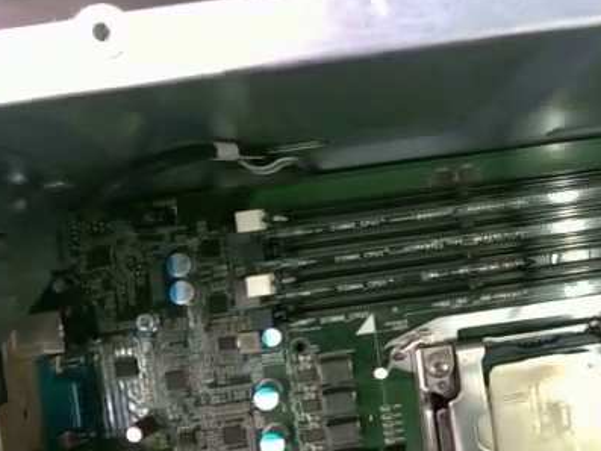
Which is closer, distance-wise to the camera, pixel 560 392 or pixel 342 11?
pixel 342 11

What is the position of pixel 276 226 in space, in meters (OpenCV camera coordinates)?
(-0.007, 0.000, 0.196)

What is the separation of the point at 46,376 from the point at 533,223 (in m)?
0.17

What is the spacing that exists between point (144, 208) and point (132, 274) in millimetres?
23

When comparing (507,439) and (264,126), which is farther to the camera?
(507,439)

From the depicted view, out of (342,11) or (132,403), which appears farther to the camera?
(132,403)

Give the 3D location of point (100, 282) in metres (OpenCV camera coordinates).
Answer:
(-0.067, 0.019, 0.206)

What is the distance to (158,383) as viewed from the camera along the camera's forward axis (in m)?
0.20

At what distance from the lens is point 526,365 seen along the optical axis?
7.42 inches

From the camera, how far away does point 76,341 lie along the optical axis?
0.19 meters

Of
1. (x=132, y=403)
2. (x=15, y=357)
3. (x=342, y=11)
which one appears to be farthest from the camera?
(x=132, y=403)

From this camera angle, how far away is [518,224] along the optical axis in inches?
7.74

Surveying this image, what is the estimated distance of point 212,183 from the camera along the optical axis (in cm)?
19.8

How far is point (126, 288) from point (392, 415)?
99 millimetres

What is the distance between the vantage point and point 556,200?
196mm

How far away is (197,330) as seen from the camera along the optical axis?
20.4 centimetres

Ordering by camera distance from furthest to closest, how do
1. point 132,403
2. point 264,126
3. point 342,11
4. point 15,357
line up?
point 132,403 > point 15,357 > point 264,126 > point 342,11

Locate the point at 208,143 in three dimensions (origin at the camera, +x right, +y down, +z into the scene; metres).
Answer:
(-0.023, -0.021, 0.153)

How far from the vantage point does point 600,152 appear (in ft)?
0.64

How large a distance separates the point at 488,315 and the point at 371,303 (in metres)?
0.04

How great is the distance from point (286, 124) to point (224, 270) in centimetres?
7.7

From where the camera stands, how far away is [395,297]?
0.20 metres

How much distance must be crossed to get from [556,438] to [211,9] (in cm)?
18.3
